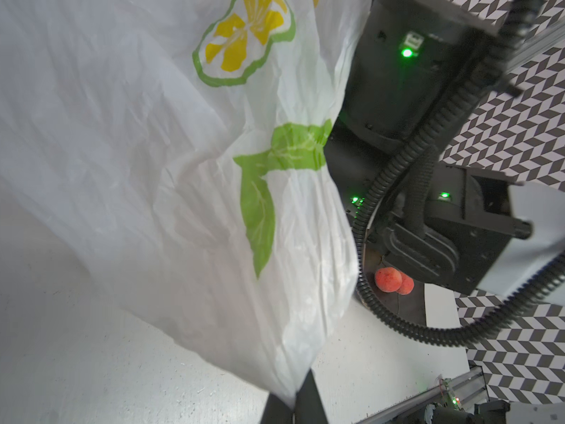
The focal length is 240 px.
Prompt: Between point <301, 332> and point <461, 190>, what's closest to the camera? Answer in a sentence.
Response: Point <301, 332> is nearer.

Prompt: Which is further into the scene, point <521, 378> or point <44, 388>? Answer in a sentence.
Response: Point <521, 378> lies farther out.

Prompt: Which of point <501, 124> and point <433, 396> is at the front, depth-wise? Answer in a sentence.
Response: Point <433, 396> is nearer the lens.

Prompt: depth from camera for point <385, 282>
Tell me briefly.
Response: Close to 40 cm.

